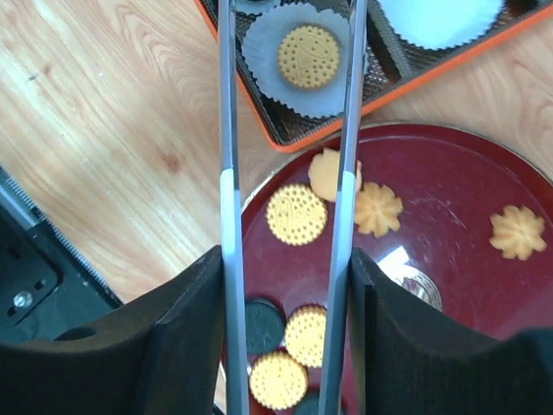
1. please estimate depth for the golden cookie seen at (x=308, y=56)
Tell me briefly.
Along the camera's viewing axis, the golden cookie seen at (x=308, y=56) is 32 cm out.
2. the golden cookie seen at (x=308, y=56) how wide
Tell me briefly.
The width across the golden cookie seen at (x=308, y=56) works out to 5 cm.
